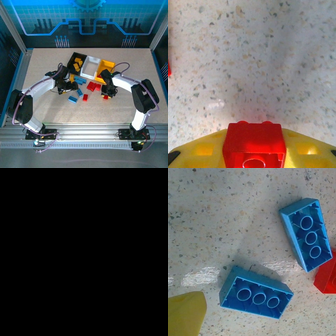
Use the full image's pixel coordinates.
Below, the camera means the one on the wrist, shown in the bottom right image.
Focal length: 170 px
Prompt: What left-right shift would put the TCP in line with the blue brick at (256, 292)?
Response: The side-to-side move that centers the gripper on the blue brick at (256, 292) is 19 mm left.

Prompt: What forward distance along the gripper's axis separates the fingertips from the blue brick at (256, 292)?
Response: In the pointing direction, the distance still to close between the jaws and the blue brick at (256, 292) is 45 mm.

